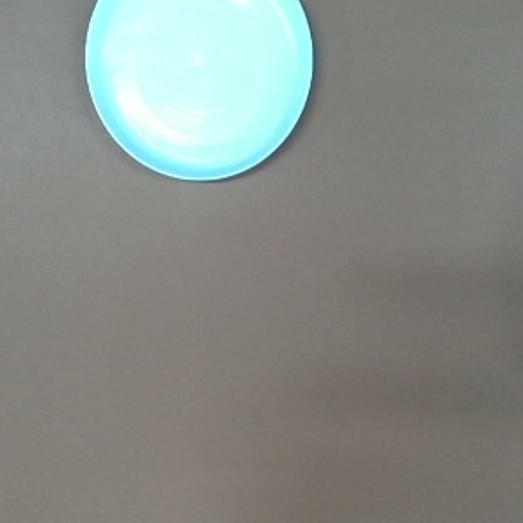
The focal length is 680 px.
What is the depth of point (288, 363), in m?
0.627
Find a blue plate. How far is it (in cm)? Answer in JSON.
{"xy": [201, 61], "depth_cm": 55.6}
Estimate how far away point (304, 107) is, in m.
0.567
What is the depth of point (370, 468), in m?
0.652
